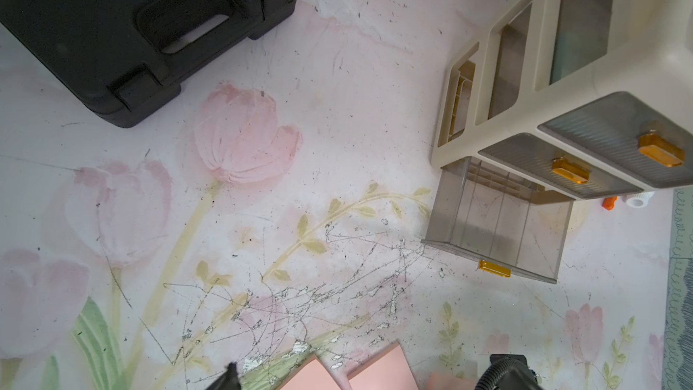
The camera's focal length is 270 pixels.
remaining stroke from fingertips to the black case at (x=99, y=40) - 0.19 m
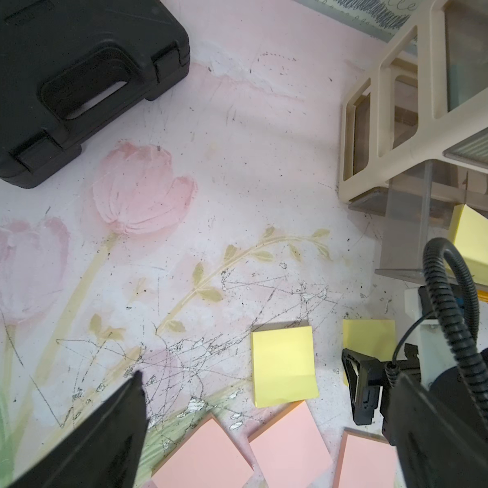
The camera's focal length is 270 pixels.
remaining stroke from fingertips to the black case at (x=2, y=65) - 0.22 m
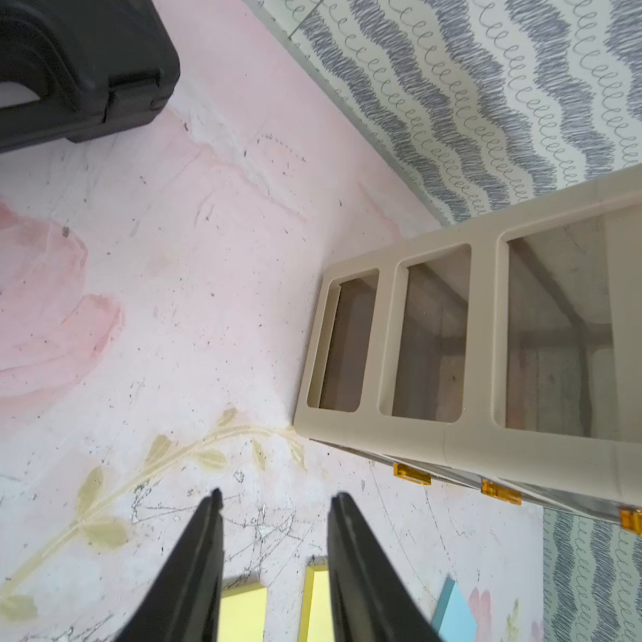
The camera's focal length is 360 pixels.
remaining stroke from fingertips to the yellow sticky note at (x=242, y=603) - 0.08 m
